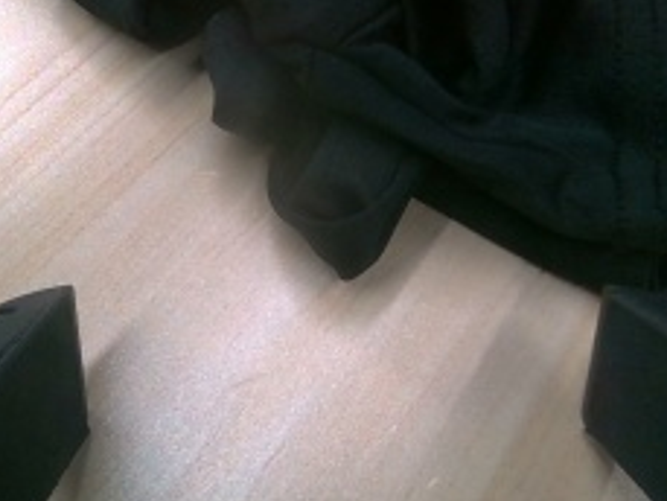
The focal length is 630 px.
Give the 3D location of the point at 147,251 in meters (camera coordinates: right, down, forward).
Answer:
(-0.037, 0.000, 0.122)

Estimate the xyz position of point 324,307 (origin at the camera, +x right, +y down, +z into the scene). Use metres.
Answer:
(-0.002, 0.011, 0.120)

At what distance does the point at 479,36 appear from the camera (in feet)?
0.380

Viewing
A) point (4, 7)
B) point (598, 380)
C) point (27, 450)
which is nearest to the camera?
point (27, 450)

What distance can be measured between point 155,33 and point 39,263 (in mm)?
61

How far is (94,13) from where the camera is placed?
14.7 cm

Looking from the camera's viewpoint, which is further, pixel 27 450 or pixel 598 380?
pixel 598 380

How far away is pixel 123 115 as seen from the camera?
0.453ft

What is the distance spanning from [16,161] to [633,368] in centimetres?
12.0

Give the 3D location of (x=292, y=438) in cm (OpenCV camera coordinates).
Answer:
(-0.7, 3.2, 10.6)

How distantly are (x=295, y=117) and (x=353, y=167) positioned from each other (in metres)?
0.019

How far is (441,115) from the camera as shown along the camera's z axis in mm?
116

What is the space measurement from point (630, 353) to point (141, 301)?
0.081 meters

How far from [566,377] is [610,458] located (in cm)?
1.4

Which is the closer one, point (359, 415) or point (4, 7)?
point (359, 415)

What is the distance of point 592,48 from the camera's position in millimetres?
124

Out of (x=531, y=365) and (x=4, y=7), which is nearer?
(x=531, y=365)

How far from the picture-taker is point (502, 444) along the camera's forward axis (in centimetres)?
10.9

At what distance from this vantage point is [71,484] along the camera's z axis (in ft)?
0.289

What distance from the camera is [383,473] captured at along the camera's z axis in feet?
0.344

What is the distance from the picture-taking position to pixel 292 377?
11.2 cm

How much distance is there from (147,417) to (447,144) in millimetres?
68

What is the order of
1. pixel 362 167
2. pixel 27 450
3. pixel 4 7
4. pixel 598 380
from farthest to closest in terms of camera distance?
pixel 4 7, pixel 362 167, pixel 598 380, pixel 27 450
